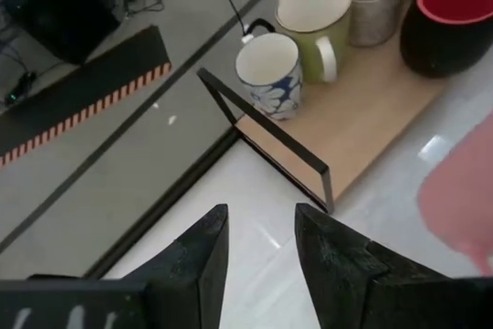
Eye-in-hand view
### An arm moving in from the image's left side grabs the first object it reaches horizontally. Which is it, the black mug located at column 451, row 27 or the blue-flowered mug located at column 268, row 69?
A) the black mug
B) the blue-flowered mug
B) the blue-flowered mug

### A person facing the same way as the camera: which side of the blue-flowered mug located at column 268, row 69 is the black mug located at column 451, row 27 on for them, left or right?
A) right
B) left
A) right

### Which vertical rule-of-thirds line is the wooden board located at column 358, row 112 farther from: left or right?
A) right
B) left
B) left

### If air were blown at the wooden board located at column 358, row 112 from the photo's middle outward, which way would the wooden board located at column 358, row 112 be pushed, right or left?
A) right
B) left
A) right

